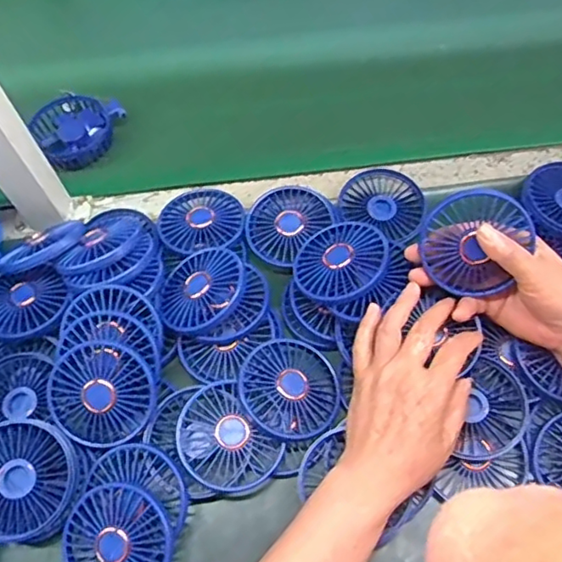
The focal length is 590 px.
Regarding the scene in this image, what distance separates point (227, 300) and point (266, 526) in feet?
0.623

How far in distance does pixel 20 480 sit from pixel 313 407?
0.238 metres

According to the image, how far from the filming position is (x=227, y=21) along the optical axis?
939mm

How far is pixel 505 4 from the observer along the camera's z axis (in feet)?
2.983

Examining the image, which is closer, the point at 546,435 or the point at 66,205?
the point at 546,435

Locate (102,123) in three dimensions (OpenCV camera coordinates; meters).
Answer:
(-0.199, -0.175, 0.652)

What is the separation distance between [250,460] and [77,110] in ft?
1.444

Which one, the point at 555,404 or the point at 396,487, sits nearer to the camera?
the point at 396,487

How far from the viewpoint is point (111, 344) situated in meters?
0.489

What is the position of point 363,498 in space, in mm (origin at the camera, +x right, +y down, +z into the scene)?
(59, 155, 419)

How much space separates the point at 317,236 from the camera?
0.545 meters

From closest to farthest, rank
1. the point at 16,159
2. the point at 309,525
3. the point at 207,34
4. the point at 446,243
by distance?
the point at 309,525, the point at 446,243, the point at 16,159, the point at 207,34

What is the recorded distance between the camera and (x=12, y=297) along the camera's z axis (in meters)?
0.545

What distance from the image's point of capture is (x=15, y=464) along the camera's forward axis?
1.527ft

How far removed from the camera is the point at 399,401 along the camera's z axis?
43.6cm

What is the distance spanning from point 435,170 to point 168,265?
29.3cm

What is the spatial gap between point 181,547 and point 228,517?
4.3 cm

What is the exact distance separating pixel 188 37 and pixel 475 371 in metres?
0.730

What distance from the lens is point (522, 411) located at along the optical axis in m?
0.487

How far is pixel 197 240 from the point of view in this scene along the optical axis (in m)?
0.582

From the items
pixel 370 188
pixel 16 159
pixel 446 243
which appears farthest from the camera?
pixel 370 188

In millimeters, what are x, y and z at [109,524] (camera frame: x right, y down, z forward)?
(-133, 189, 460)

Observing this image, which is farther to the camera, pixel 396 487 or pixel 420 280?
pixel 420 280
